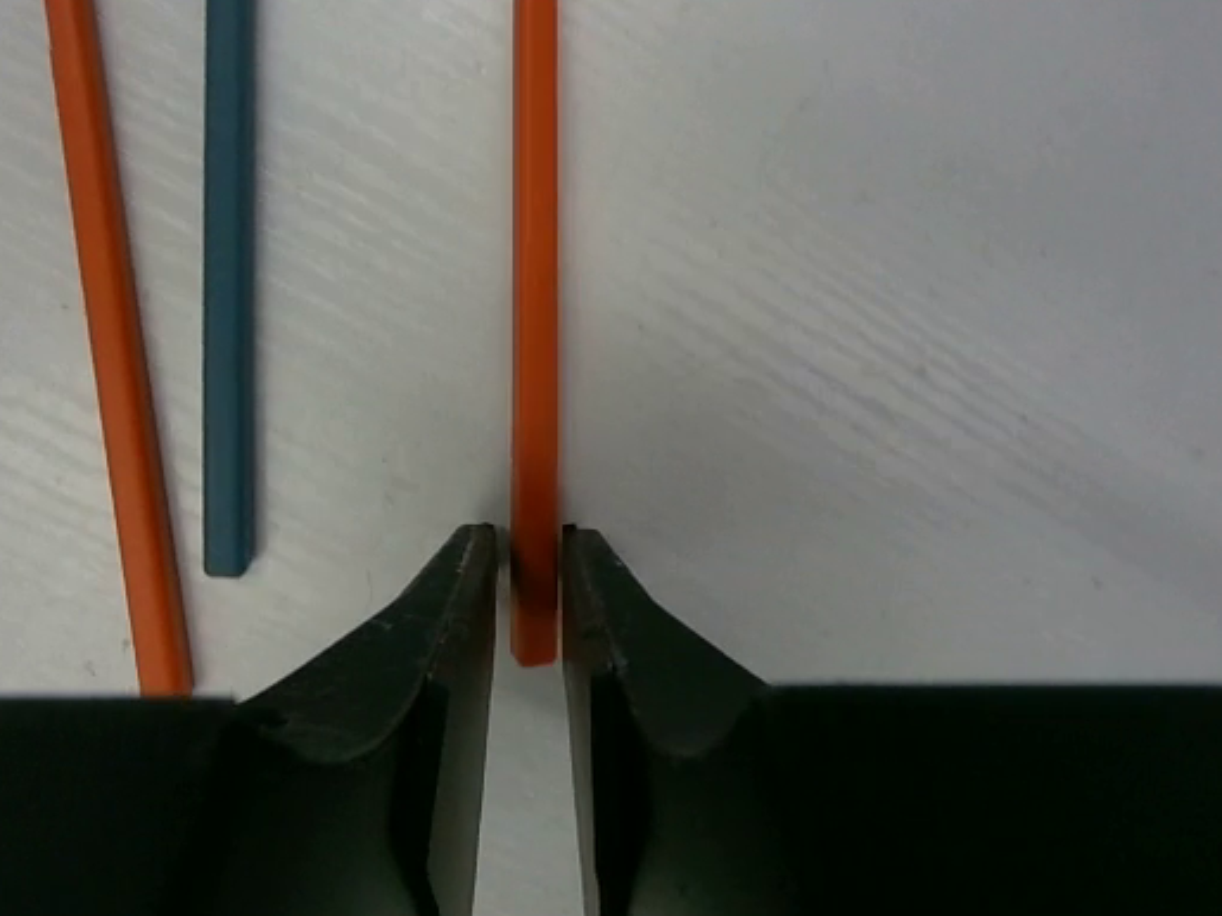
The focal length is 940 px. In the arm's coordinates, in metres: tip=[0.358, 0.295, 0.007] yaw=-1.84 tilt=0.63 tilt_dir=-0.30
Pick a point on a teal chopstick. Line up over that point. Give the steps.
Teal chopstick: pixel (236, 549)
Where the gripper would land: (525, 547)
Offset right in the image: about -0.045 m
Offset up in the image: about 0.001 m
Image right, in the arm's axes = (cos(yaw), sin(yaw)) = (cos(-1.84), sin(-1.84)) = (-0.266, -0.964)
Image up, in the arm's axes = (-sin(yaw), cos(yaw)) = (0.964, -0.266)
Move = offset right * image right + offset up * image up = -0.045 * (-0.266, -0.964) + 0.001 * (0.964, -0.266) = (0.013, 0.043) m
New position = tip + move = (0.358, 0.295) + (0.013, 0.043) = (0.371, 0.338) m
Length of the move = sqrt(0.013^2 + 0.043^2) = 0.045 m
Lined up before the move (within 0.02 m)? 0.045 >= 0.02, so no
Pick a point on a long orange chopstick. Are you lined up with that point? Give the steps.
Long orange chopstick: pixel (124, 397)
Where the gripper would land: (525, 547)
Offset right in the image: about -0.060 m
Offset up in the image: about 0.025 m
Image right, in the arm's axes = (cos(yaw), sin(yaw)) = (cos(-1.84), sin(-1.84)) = (-0.266, -0.964)
Image up, in the arm's axes = (-sin(yaw), cos(yaw)) = (0.964, -0.266)
Move = offset right * image right + offset up * image up = -0.060 * (-0.266, -0.964) + 0.025 * (0.964, -0.266) = (0.040, 0.051) m
New position = tip + move = (0.358, 0.295) + (0.040, 0.051) = (0.398, 0.346) m
Length of the move = sqrt(0.040^2 + 0.051^2) = 0.065 m
Lined up (within 0.02 m)? 0.065 >= 0.02, so no
